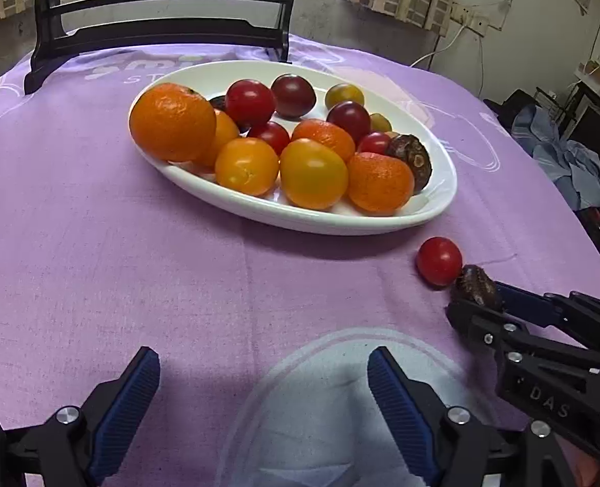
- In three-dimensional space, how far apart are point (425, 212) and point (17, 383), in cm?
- ~22.7 cm
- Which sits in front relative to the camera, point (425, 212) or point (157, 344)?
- Point (157, 344)
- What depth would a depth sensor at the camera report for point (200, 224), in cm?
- ~17.3 cm
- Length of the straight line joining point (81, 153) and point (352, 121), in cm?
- ~21.3 cm
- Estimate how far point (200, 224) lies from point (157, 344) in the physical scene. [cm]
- ~7.5 cm
